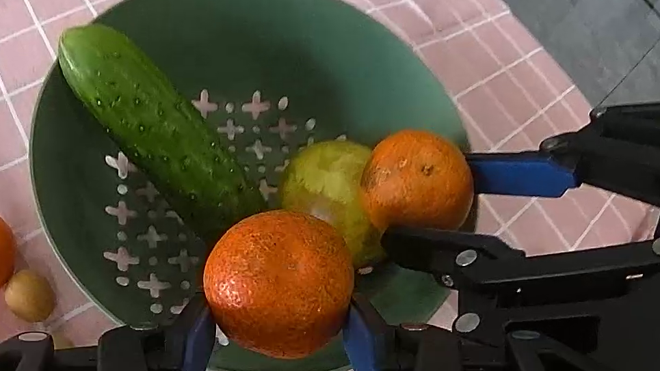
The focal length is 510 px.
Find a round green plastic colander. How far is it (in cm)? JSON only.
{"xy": [254, 22], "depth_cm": 26.9}
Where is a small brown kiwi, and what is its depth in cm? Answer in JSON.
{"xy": [29, 294], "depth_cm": 21.3}
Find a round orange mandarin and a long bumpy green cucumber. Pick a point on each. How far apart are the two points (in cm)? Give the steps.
Round orange mandarin: pixel (280, 283), depth ≈ 12.8 cm
Long bumpy green cucumber: pixel (151, 124), depth ≈ 20.4 cm
Difference in the image plane ≈ 7.3 cm
Depth difference = 20.4 - 12.8 = 7.6 cm
Total distance = √(difference in the image plane² + depth difference²) = √(7.3² + 7.6²) = 10.5 cm
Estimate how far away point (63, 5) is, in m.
0.315
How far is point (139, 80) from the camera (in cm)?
19.9
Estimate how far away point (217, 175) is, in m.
0.221
